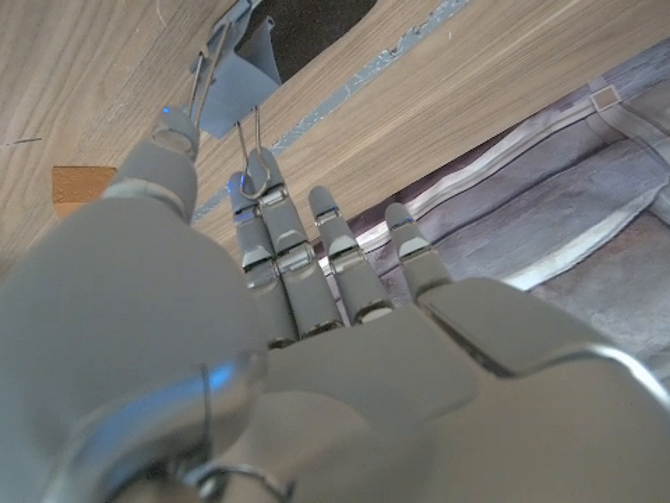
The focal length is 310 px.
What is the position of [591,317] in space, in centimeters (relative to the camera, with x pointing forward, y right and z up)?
(44.5, 32.8, -8.0)

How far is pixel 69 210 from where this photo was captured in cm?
26.6

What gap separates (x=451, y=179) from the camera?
1.793 feet

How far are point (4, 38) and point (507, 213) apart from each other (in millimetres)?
584

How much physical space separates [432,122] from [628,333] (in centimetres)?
33.9

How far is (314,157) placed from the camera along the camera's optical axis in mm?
394

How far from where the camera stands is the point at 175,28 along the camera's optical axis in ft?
0.690

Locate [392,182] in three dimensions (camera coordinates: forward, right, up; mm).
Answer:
(527, 91, 104)

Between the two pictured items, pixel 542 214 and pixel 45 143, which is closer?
pixel 45 143

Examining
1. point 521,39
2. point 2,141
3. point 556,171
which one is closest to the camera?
point 2,141

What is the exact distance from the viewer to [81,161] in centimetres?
27.2

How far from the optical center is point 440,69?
1.116 feet

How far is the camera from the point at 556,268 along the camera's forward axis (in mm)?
476

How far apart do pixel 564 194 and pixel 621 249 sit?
92mm

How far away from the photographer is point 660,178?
16.78 inches

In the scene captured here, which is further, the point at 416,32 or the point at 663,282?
the point at 663,282

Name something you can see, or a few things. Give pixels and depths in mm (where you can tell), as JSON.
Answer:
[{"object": "silver handles", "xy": [211, 69]}, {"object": "block", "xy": [84, 185], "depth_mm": 275}]
